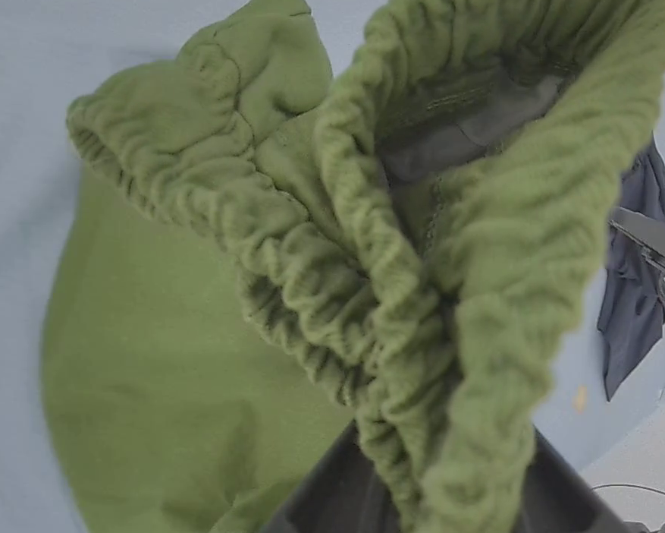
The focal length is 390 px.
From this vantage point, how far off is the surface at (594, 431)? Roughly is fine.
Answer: I'd say 46 centimetres.
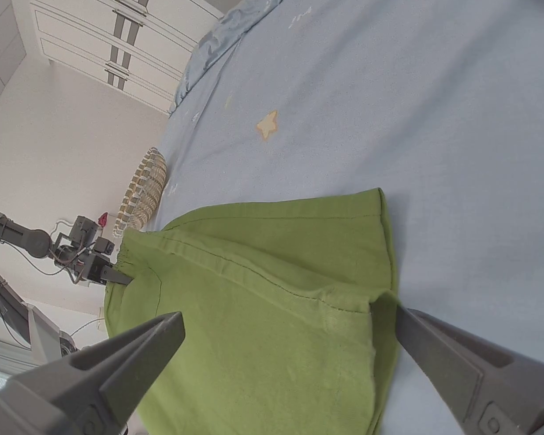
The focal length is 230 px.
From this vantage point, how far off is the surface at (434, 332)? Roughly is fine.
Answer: I'd say 6 centimetres.
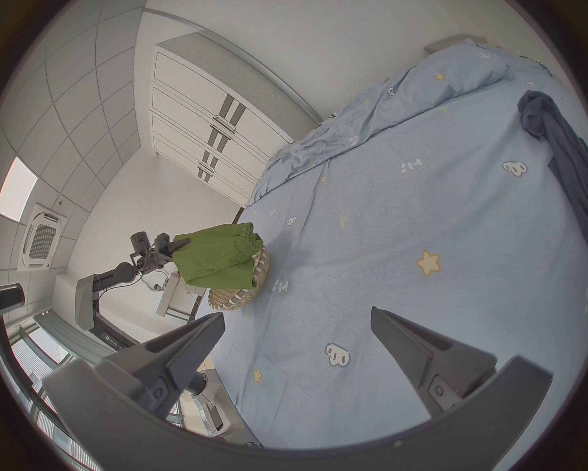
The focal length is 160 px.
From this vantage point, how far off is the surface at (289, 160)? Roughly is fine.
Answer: I'd say 80 centimetres.
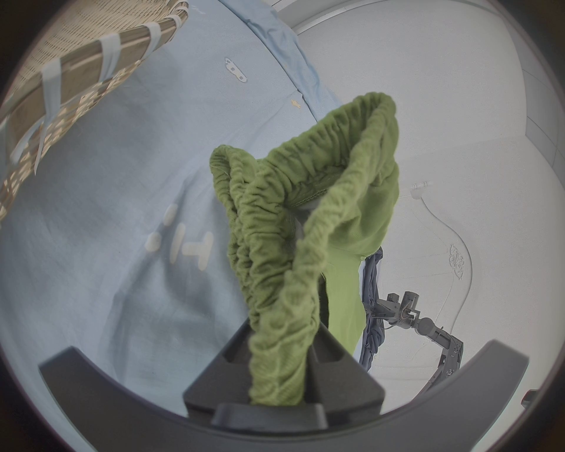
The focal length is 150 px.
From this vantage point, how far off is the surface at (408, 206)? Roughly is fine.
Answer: I'd say 100 centimetres.
